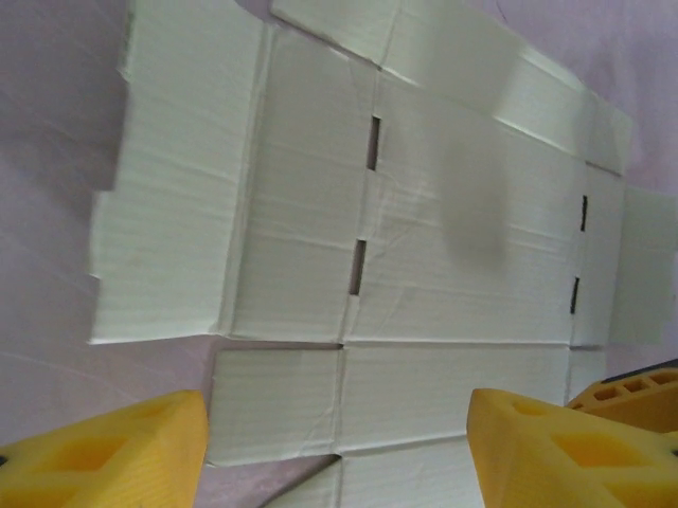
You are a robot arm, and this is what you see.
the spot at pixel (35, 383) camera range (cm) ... 10.1
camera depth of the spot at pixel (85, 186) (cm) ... 10.6
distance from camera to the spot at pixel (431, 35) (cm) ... 16.6
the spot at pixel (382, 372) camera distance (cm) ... 15.8
